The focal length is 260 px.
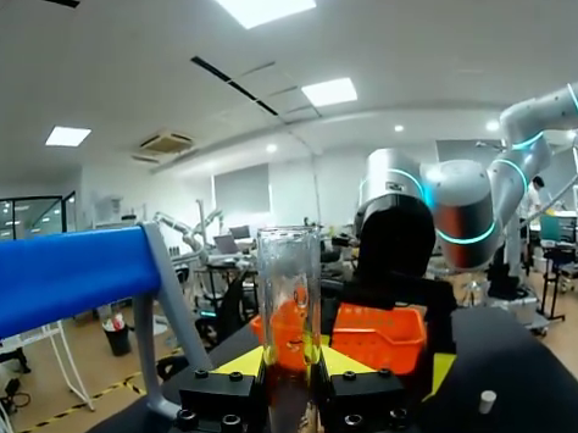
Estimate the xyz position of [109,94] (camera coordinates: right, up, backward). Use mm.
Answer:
(-1878, 1378, -2037)

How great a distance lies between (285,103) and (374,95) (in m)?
1.183

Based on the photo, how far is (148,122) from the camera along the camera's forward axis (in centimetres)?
296.7

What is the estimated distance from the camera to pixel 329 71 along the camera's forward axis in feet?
8.183

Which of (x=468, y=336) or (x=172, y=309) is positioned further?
(x=468, y=336)

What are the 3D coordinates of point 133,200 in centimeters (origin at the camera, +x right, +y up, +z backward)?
(-304.6, 40.4, -444.8)

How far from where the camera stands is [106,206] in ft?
12.210

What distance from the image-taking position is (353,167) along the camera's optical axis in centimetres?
509.8

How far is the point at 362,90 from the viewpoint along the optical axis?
2.943 metres

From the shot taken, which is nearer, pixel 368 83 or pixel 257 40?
pixel 257 40

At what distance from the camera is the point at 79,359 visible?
5.214 ft

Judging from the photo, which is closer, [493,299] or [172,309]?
[172,309]

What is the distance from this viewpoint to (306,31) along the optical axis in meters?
1.805

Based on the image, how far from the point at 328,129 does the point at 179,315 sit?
13.886 feet

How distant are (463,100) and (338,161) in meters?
2.854

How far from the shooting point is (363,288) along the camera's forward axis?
0.739 feet

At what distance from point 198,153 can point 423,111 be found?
3.820 metres

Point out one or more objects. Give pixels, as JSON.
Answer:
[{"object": "test tube", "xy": [289, 287]}]
